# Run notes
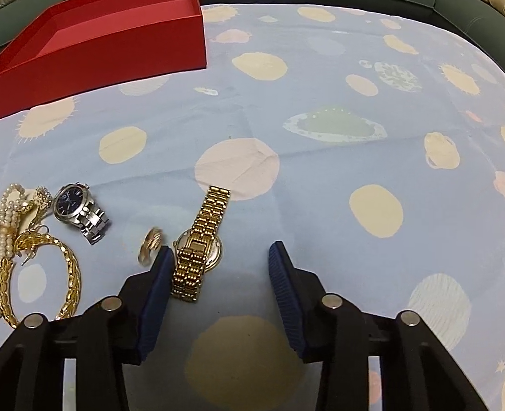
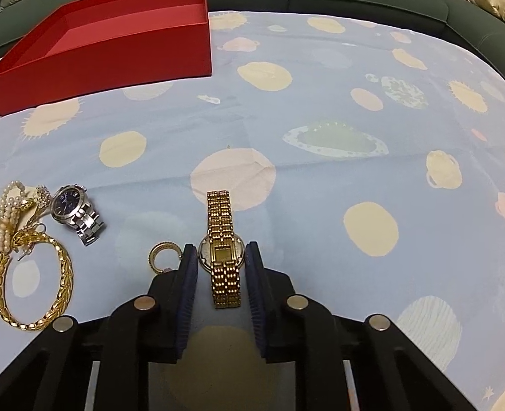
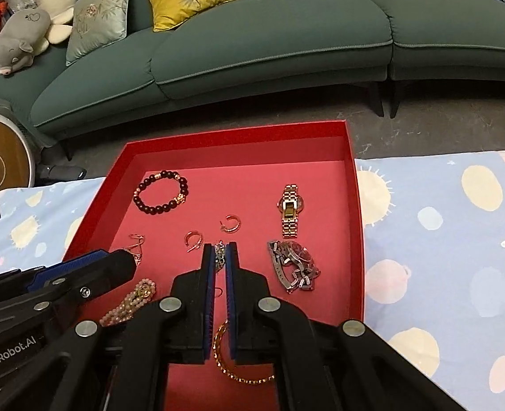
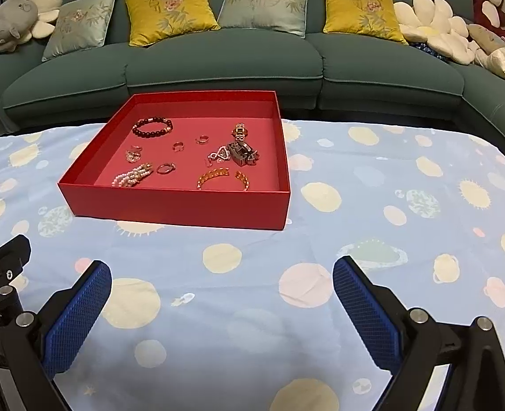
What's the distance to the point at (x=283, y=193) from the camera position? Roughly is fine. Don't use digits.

Two hundred thirty-five millimetres.

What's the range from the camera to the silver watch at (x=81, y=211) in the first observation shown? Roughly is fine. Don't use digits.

One hundred twenty-one millimetres.

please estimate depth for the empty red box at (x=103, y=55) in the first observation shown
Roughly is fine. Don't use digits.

One hundred seventy-four millimetres.

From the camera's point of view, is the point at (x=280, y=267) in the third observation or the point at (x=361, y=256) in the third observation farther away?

The point at (x=280, y=267) in the third observation.

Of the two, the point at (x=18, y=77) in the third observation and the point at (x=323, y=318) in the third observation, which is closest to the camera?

The point at (x=323, y=318) in the third observation.

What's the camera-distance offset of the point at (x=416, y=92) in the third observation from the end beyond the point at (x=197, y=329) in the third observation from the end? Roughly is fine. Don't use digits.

One hundred eleven millimetres.

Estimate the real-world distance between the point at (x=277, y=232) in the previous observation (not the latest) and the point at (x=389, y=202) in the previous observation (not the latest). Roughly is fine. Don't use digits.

One hundred four millimetres.

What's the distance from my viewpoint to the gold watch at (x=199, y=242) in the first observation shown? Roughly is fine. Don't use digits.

One hundred twenty-eight millimetres.

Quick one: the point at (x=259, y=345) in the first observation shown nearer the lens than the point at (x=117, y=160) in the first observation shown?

Yes.

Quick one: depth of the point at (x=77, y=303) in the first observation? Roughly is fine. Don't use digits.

One hundred ten millimetres.

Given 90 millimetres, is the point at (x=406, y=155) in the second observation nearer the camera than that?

No.

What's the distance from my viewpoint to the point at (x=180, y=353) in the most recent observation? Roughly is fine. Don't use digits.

One hundred eighty millimetres.

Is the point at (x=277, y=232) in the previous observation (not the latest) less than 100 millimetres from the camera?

No.

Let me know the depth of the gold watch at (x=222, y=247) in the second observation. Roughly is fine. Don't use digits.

One hundred twenty-eight millimetres.

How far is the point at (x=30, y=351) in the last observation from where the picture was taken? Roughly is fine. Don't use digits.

Forty-six millimetres.

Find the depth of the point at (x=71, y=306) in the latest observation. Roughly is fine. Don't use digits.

Seventy millimetres.

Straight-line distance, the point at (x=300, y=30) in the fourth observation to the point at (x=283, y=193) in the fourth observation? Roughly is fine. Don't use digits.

One thousand one hundred fifty millimetres.

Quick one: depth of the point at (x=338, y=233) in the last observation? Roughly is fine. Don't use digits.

Two hundred sixty-nine millimetres.

